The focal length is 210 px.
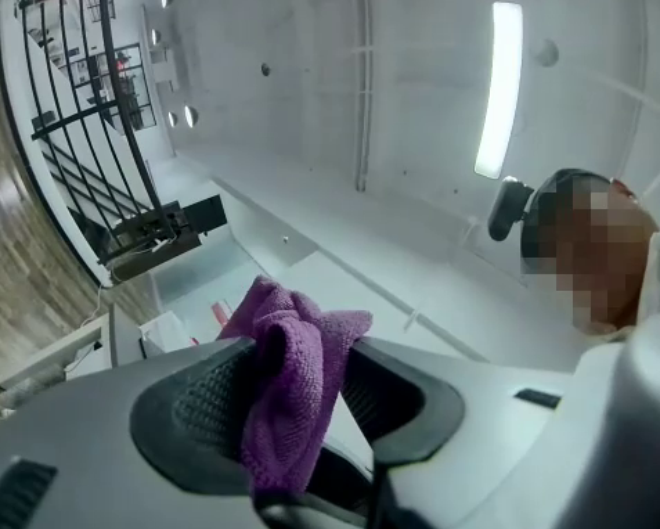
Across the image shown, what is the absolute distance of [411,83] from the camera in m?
1.658

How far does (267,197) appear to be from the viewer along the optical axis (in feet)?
8.910

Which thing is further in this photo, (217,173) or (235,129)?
(235,129)

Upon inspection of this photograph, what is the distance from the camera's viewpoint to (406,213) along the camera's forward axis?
8.259ft

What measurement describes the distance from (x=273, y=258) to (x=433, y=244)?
344.9 centimetres

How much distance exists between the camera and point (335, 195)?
2798 mm

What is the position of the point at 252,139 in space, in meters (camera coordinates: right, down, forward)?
(-1.697, -2.807, 3.973)

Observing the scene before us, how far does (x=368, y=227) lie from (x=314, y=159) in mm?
1856

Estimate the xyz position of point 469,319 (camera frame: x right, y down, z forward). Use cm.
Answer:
(105.1, 42.8, 146.6)

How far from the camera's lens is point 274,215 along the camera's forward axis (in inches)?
94.10

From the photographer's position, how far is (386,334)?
143.8 cm

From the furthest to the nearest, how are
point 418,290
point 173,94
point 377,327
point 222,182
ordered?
point 173,94, point 222,182, point 418,290, point 377,327

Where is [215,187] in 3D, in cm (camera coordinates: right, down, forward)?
(-268.4, -177.9, 424.2)

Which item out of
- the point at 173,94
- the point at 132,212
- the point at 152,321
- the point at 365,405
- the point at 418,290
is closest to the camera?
the point at 365,405

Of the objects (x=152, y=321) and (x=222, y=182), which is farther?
(x=222, y=182)

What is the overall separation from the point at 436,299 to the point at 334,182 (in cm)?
231.8

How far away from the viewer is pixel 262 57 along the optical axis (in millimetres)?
2527

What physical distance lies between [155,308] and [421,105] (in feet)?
17.144

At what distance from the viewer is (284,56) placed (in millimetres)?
2339

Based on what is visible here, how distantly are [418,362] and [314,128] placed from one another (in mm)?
3613

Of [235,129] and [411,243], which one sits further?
[235,129]

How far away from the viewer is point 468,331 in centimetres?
139.4

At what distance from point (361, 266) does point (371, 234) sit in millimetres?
498
